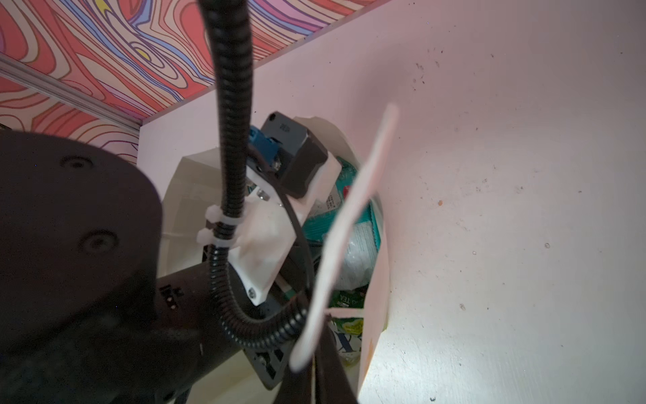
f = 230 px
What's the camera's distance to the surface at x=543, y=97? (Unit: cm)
31.8 centimeters

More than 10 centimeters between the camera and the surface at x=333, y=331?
Yep

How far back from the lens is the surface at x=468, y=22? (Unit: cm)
37.8 centimeters

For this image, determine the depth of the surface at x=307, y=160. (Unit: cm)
13.8 centimeters

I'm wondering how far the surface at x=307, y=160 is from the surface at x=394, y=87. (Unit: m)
0.356 meters

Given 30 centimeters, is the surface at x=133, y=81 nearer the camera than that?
Nope

